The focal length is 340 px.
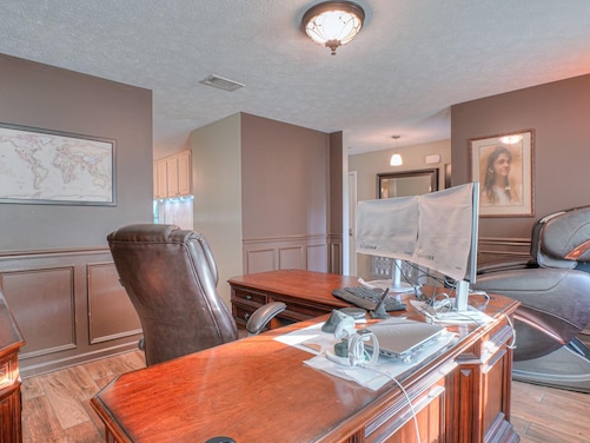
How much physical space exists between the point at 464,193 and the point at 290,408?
108 cm

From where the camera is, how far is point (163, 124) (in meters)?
4.42

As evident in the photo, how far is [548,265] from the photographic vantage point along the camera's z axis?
7.45ft

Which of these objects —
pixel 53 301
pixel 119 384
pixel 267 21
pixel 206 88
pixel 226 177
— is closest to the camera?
pixel 119 384

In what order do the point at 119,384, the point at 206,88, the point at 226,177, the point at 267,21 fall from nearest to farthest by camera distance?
1. the point at 119,384
2. the point at 267,21
3. the point at 206,88
4. the point at 226,177

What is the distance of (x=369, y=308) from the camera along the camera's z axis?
62.3 inches

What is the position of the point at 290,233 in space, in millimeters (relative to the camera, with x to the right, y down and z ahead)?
(-68, 171, 4587)

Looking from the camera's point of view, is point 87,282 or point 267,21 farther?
point 87,282

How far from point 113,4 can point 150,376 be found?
211cm

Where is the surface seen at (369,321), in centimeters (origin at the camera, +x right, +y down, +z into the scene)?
(30, 41, 139)

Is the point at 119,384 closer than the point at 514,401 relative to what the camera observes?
Yes

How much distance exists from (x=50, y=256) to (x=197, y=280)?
2.20 metres

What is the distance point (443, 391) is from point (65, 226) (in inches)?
118

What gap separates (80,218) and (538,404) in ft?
12.2

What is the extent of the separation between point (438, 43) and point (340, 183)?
2655 millimetres

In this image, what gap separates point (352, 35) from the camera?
221 cm

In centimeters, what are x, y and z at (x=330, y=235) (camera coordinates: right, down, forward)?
(53, 21, 512)

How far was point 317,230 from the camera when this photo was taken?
16.3ft

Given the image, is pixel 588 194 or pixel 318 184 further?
pixel 318 184

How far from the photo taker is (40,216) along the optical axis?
8.90 feet

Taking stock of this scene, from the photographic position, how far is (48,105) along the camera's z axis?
2.75 m

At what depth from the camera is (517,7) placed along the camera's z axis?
82.7 inches

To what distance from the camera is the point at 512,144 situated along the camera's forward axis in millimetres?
3489
